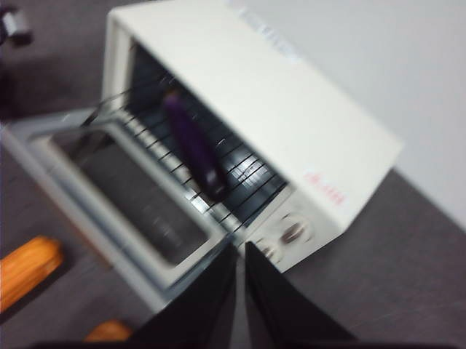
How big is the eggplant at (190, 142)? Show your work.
Real size ≈ 16.7 cm
Opposite edges: (164, 98), (224, 198)
Size in pixels = √((224 − 164)² + (198 − 98)²) = 117 px
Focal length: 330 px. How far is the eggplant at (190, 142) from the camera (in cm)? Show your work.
Depth = focal length × real size ÷ size in pixels = 330 × 16.7 ÷ 117 = 47.1 cm
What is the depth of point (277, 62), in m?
0.45
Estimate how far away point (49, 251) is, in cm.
36.3
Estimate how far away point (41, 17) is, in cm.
60.2
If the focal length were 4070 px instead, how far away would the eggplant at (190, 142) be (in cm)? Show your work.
Depth = focal length × real size ÷ size in pixels = 4070 × 16.7 ÷ 117 = 580.9 cm
